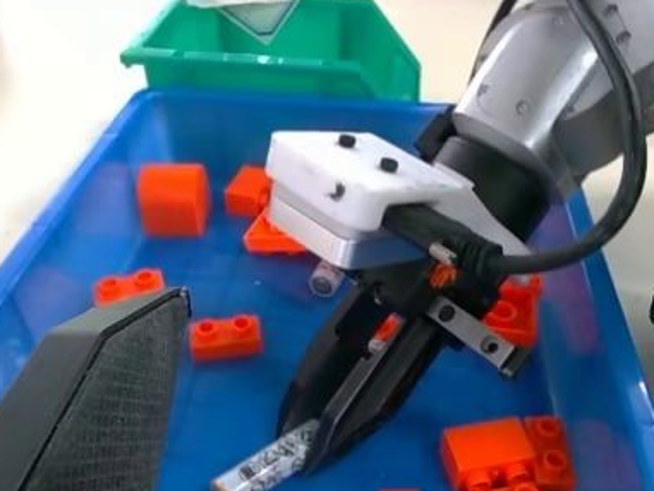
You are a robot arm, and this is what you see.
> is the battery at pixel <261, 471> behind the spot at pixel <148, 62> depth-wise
No.
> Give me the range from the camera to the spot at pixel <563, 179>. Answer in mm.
245mm.
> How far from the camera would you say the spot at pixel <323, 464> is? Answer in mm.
247mm.
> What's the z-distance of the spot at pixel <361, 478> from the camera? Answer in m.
0.249m.
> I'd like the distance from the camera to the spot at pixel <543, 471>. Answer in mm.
240mm.
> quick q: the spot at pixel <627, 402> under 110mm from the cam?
No.
